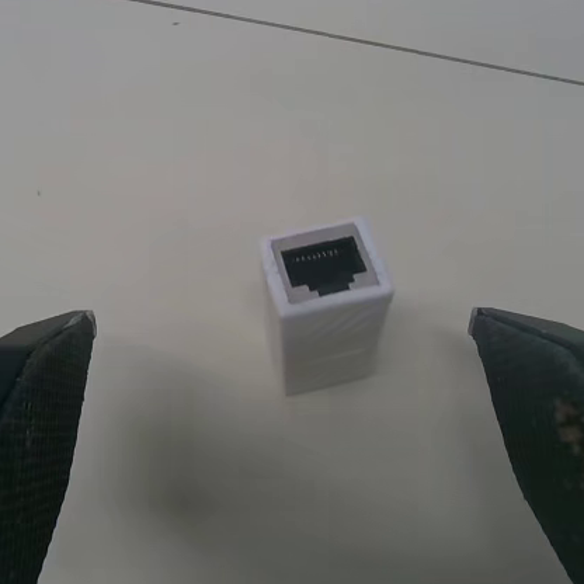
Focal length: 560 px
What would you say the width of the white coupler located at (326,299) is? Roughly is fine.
2 cm
